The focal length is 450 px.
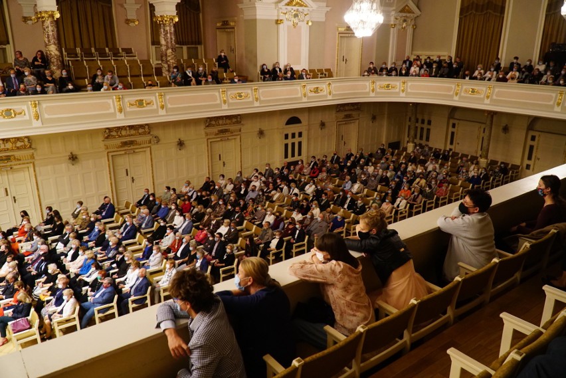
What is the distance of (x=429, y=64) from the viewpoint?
1675 cm

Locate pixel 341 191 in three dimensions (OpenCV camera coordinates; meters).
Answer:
(1.70, 0.08, 12.98)

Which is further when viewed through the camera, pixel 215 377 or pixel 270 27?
pixel 270 27

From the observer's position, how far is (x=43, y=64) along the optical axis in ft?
39.7

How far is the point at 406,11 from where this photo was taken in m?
18.9

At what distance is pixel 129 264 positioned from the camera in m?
8.64

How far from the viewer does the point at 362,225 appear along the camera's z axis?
10.8 feet

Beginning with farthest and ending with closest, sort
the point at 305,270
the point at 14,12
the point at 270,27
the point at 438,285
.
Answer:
the point at 270,27, the point at 14,12, the point at 438,285, the point at 305,270

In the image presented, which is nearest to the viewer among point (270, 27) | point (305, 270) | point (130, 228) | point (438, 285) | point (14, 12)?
point (305, 270)

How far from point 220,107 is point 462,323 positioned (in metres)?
11.3

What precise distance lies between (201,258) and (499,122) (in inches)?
557

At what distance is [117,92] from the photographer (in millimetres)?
11664

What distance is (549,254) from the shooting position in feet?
14.0

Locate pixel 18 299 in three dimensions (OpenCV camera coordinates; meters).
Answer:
(-4.26, 1.78, 7.16)

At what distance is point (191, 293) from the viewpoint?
2.29 meters

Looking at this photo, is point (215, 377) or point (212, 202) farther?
point (212, 202)

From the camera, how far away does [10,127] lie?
10.2m

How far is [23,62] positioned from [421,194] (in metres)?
11.2

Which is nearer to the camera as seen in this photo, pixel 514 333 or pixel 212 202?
pixel 514 333

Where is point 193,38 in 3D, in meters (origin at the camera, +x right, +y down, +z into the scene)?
(-3.57, -6.00, 17.78)

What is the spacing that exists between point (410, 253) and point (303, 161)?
14347 mm

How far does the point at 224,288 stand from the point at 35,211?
11488mm

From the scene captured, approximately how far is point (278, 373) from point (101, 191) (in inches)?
476
